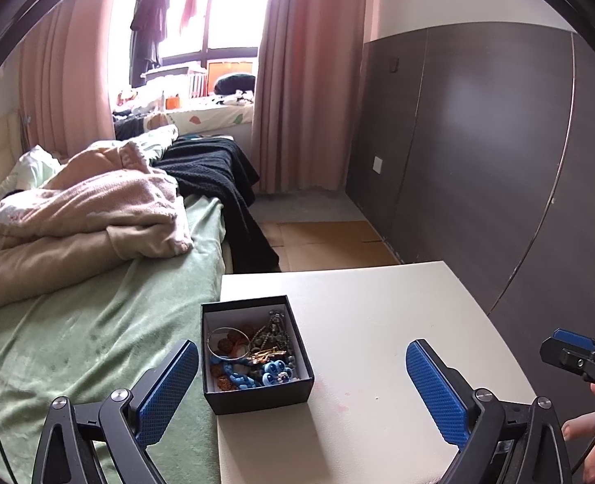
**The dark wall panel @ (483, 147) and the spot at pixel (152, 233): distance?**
38.4 inches

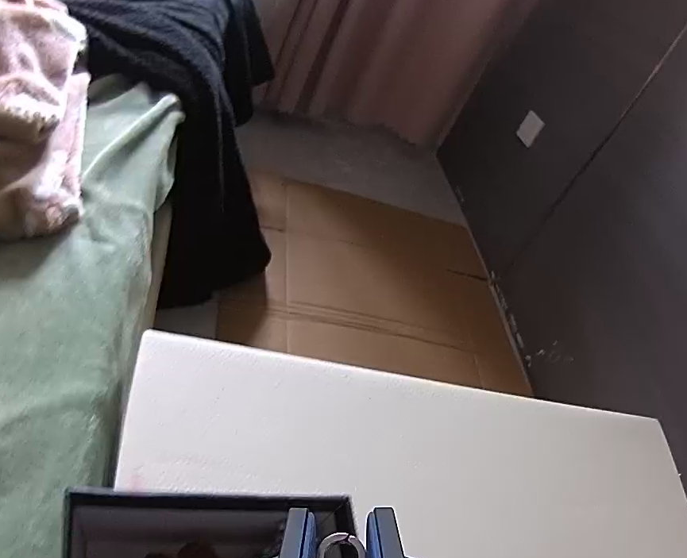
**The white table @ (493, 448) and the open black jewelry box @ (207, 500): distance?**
7.9 inches

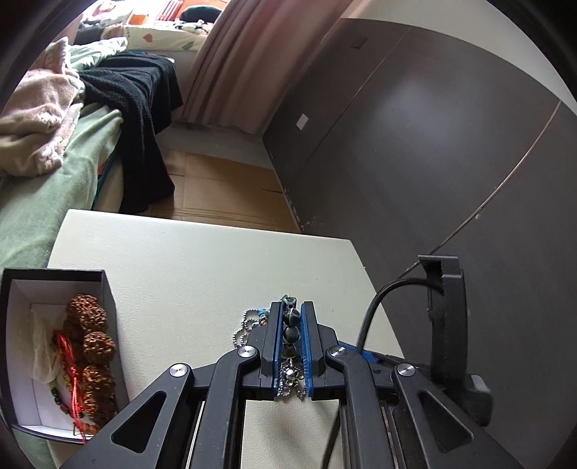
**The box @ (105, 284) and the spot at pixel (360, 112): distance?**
40.3 inches

